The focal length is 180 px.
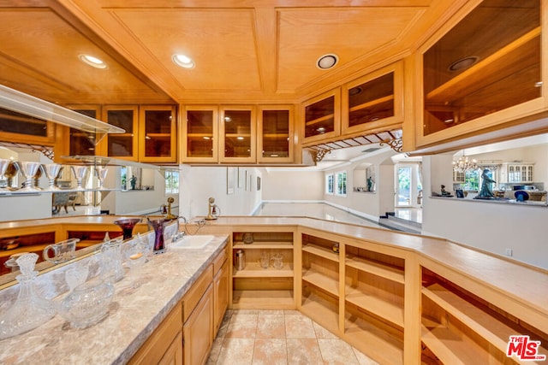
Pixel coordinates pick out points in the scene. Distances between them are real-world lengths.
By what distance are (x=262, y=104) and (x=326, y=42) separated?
0.95 metres

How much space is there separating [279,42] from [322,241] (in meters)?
2.05

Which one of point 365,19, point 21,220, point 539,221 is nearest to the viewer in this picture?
point 21,220

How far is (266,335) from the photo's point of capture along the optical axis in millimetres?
1809

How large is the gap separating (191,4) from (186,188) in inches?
74.4

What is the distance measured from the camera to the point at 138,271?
48.7 inches

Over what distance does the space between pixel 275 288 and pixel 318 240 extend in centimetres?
86

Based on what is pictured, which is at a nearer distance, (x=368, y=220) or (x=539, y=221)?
(x=539, y=221)

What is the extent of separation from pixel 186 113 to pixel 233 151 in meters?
0.70

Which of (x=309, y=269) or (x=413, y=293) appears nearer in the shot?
(x=413, y=293)

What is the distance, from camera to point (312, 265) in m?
2.32

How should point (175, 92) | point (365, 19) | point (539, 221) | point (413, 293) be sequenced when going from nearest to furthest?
point (365, 19)
point (413, 293)
point (175, 92)
point (539, 221)

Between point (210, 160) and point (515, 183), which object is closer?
point (210, 160)

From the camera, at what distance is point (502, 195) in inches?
187

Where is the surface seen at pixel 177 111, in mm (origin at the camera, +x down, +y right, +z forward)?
(-824, -1116, 2123)

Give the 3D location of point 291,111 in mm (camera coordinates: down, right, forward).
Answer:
(-817, 202, 2105)

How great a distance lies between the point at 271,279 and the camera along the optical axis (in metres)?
2.40

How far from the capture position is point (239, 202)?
480 cm

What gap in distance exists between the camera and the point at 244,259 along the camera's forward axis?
236 centimetres

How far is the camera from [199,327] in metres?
1.31

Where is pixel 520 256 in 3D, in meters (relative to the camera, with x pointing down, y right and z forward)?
(1.10, 3.63, 2.70)

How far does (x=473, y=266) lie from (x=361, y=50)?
1624mm

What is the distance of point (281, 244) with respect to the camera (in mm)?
2268
